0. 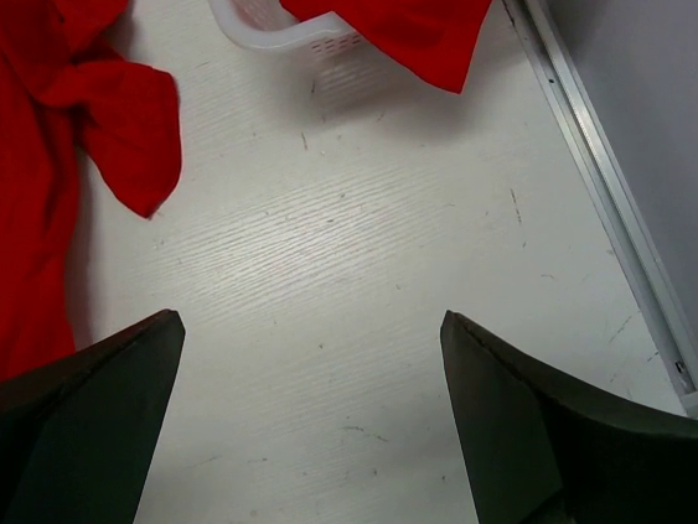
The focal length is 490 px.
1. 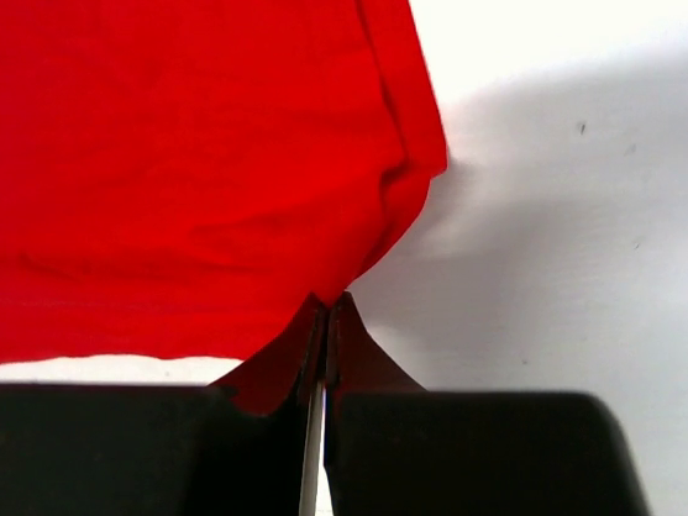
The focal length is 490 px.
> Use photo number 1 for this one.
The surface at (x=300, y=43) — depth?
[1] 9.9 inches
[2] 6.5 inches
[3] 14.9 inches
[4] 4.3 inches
2
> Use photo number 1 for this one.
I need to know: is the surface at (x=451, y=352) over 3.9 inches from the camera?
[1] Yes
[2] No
1
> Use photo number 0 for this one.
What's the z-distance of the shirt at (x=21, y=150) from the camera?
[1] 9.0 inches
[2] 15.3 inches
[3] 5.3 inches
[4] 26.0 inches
2
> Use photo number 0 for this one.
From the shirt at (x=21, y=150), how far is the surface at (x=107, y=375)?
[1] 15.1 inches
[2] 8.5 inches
1
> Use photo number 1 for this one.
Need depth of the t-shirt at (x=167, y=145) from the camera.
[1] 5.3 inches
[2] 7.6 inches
2
